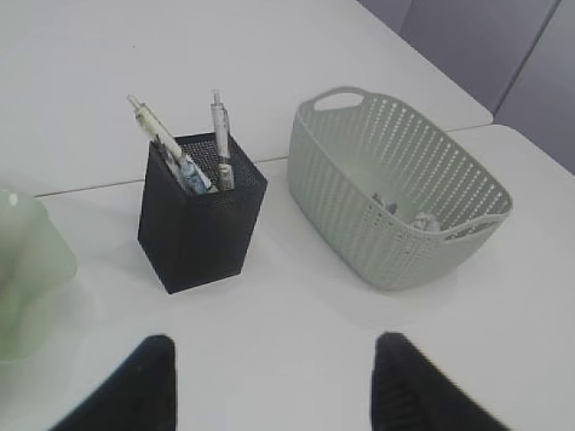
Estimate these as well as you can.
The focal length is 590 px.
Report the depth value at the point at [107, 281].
19.3 in
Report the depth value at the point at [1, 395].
15.6 in
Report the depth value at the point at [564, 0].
39.2 in
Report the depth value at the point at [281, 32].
36.9 in
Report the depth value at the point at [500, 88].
44.3 in
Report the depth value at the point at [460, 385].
19.9 in
